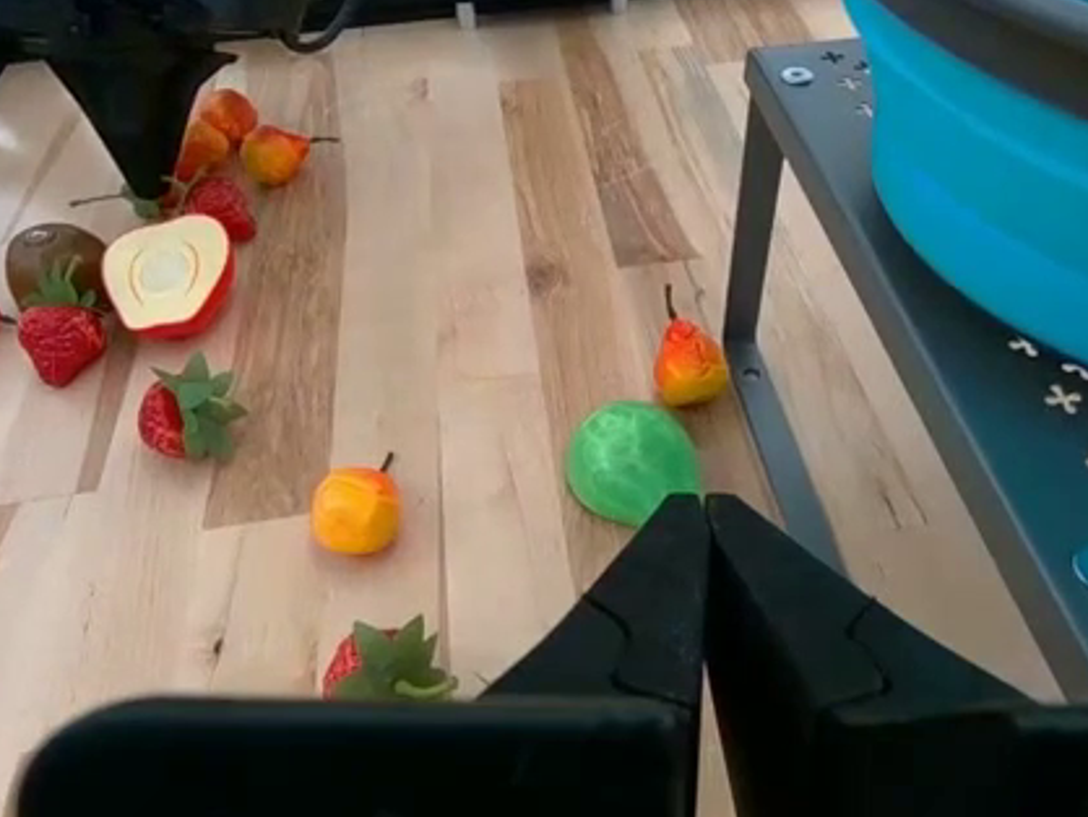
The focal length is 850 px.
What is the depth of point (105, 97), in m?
0.377
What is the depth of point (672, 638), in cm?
6.7
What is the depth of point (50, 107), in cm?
52.6
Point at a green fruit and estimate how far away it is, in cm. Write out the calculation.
Pixel: (631, 459)
Opposite edges: (571, 491), (684, 432)
Apparent size = √((684 - 571)² + (491 - 432)²) = 127 px
Actual size ≈ 4.8 cm
Depth = focal length · actual size / apparent size = 850 · 4.8 / 127 = 32.1 cm
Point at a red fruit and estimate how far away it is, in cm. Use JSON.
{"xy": [63, 331], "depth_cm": 35.7}
